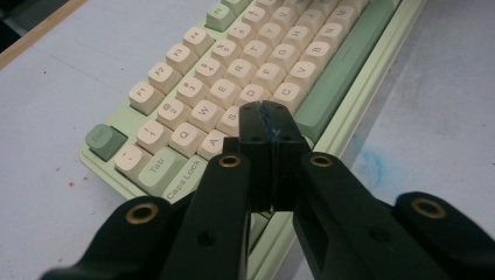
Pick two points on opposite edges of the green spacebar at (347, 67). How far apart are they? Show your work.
Actual size: about 1.7 cm
Endpoints: (332, 58), (357, 73)
Size in pixels = sqrt((357 - 332)^2 + (73 - 58)^2) = 29 px
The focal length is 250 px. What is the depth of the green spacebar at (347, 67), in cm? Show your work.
Depth = focal length * actual size / size in pixels = 250 * 1.7 / 29 = 14.7 cm
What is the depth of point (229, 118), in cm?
14.6
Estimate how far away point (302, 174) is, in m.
0.077
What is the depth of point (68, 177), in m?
0.193
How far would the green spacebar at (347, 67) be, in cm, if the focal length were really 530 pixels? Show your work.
Depth = focal length * actual size / size in pixels = 530 * 1.7 / 29 = 31.1 cm
